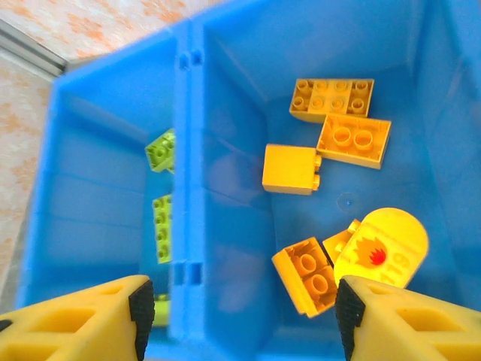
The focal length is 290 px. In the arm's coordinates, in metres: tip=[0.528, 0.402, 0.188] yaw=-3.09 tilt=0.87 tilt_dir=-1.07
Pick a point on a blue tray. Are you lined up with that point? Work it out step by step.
Blue tray: at (214, 77)
Going straight down, the gripper lands at: (330, 278)
Error right in the picture ≈ -0.048 m
Error up in the picture ≈ 0.130 m
Picture right, in the arm's axes = (cos(yaw), sin(yaw)) = (cos(-3.09), sin(-3.09)) = (-0.999, -0.052)
Picture up, in the arm's axes = (-sin(yaw), cos(yaw)) = (0.052, -0.999)
Move = error right × picture right + error up × picture up = -0.048 × (-0.999, -0.052) + 0.130 × (0.052, -0.999) = (0.055, -0.127) m
Goal = tip + move = (0.528, 0.402) + (0.055, -0.127) = (0.583, 0.275) m
Length of the move = √(0.055² + (-0.127)²) = 0.138 m
Lined up (within 0.02 m)? 0.138 ≥ 0.02, so no
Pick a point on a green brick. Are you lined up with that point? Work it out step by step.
Green brick: at (159, 152)
Going straight down, the gripper lands at: (330, 278)
Error right in the picture ≈ -0.173 m
Error up in the picture ≈ 0.129 m
Picture right, in the arm's axes = (cos(yaw), sin(yaw)) = (cos(-3.09), sin(-3.09)) = (-0.999, -0.052)
Picture up, in the arm's axes = (-sin(yaw), cos(yaw)) = (0.052, -0.999)
Move = error right × picture right + error up × picture up = -0.173 × (-0.999, -0.052) + 0.129 × (0.052, -0.999) = (0.180, -0.120) m
Goal = tip + move = (0.528, 0.402) + (0.180, -0.120) = (0.708, 0.282) m
Length of the move = √(0.180² + (-0.120)²) = 0.216 m
Lined up (within 0.02 m)? 0.216 ≥ 0.02, so no
